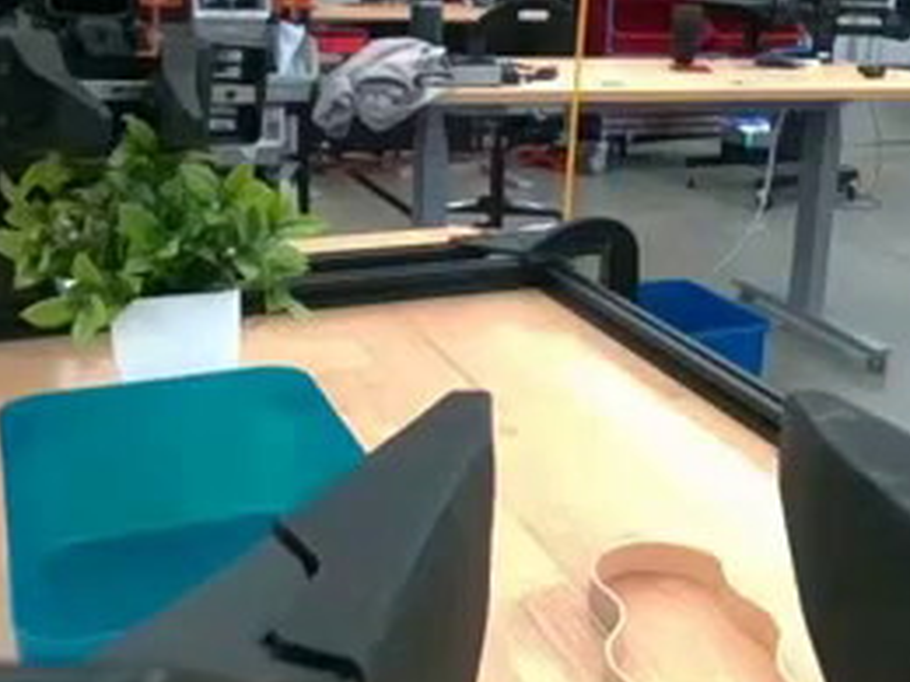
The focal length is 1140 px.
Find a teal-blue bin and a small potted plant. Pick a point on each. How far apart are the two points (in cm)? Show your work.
Teal-blue bin: at (155, 466), depth ≈ 48.6 cm
Small potted plant: at (141, 232), depth ≈ 56.3 cm
Gap in the image plane ≈ 10.6 cm
Depth gap = 56.3 - 48.6 = 7.7 cm
Straight-line distance = √(gap in the image plane² + depth gap²) = √(10.6² + 7.7²) = 13.1 cm
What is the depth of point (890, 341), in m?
3.29
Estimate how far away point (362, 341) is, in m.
0.74
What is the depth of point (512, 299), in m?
0.84
